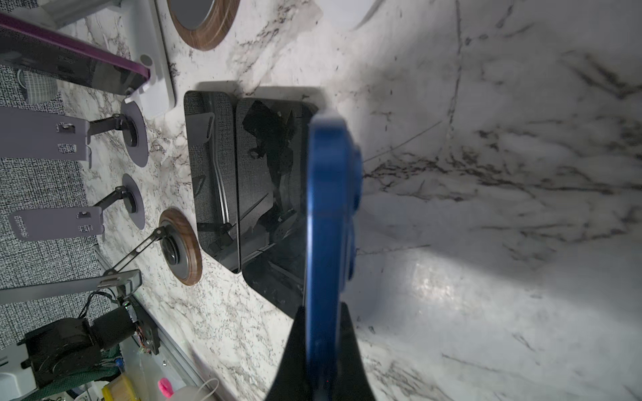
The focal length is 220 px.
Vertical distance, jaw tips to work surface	5.2 cm
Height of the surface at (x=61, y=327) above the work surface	10.7 cm
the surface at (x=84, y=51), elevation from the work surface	6.2 cm
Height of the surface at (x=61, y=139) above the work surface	6.9 cm
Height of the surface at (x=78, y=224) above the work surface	6.6 cm
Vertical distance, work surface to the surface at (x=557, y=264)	0.0 cm
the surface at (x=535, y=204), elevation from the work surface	0.0 cm
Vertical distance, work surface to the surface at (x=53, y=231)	8.9 cm
